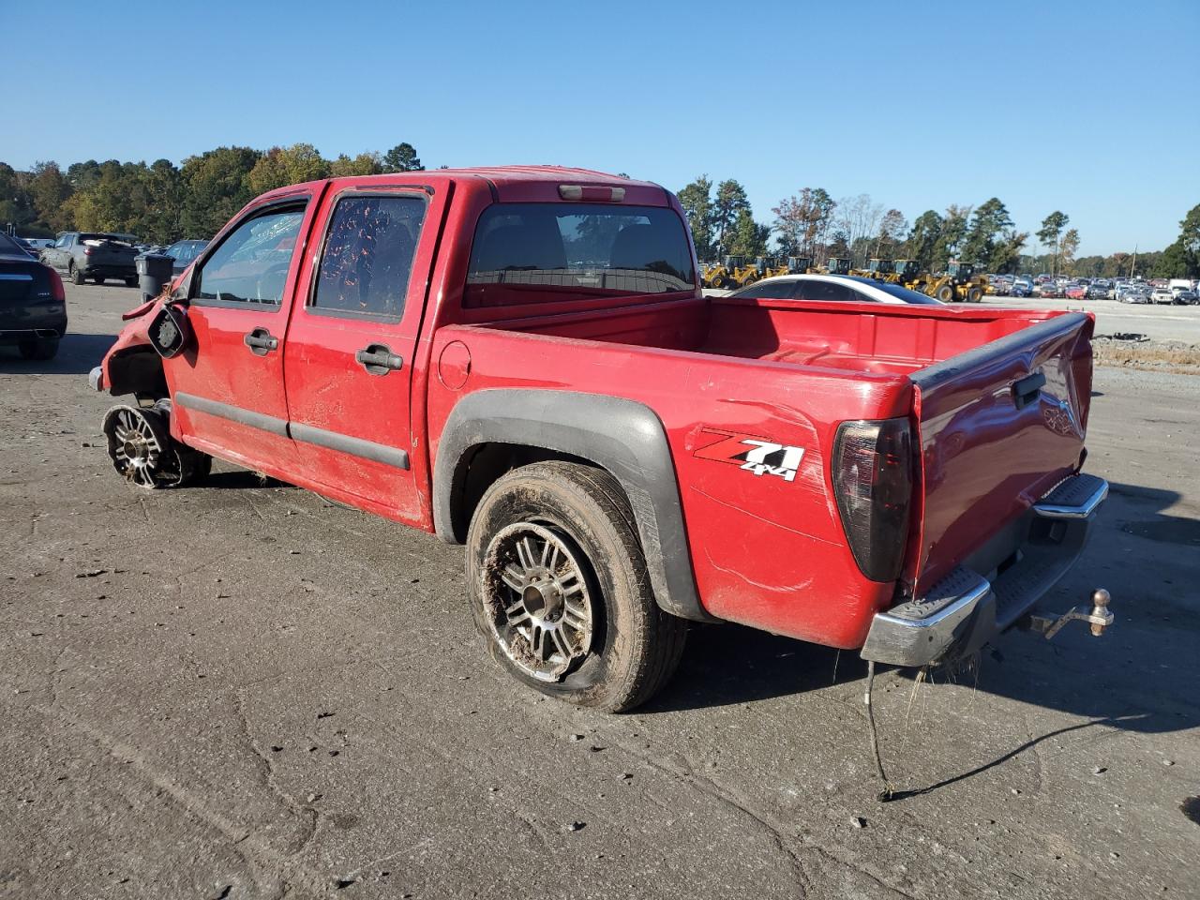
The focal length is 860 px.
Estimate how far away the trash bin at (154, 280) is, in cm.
519.5
